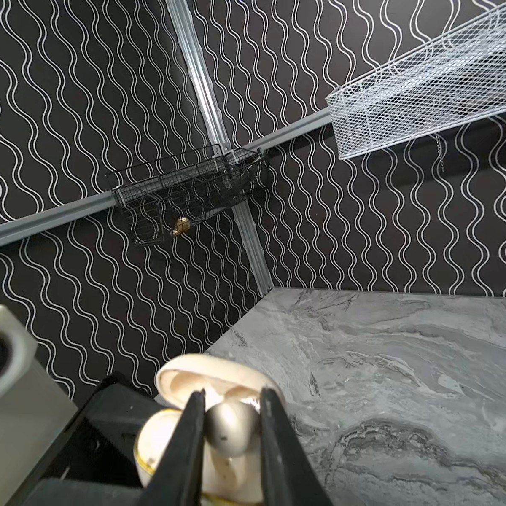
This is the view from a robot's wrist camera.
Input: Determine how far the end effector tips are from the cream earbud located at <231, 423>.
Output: It measures 0.006 m.
